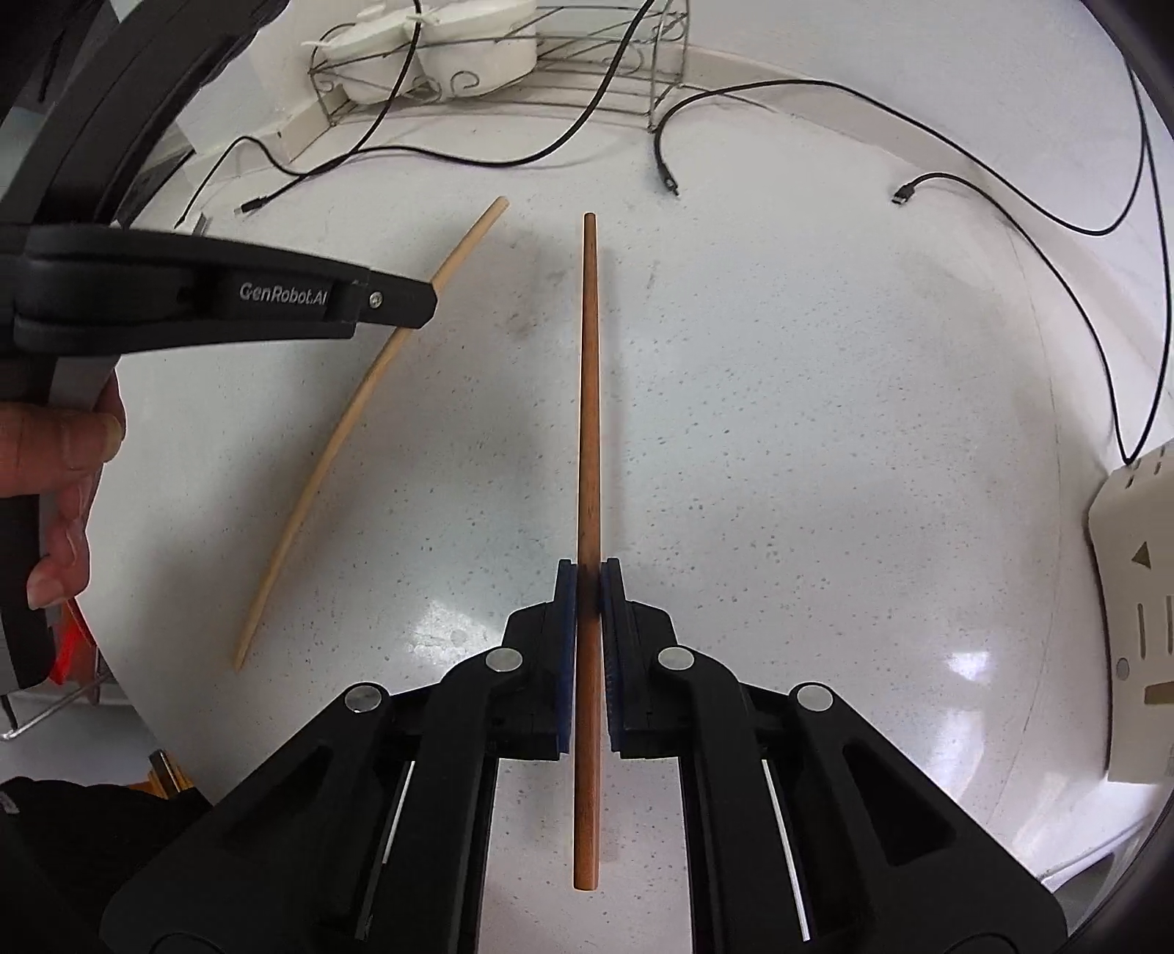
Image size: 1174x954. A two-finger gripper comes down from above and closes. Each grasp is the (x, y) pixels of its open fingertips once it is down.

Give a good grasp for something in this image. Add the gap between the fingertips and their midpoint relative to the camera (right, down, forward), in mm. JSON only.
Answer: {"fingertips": [[626, 182], [706, 178]], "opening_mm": 46, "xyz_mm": [45, -155, 207]}

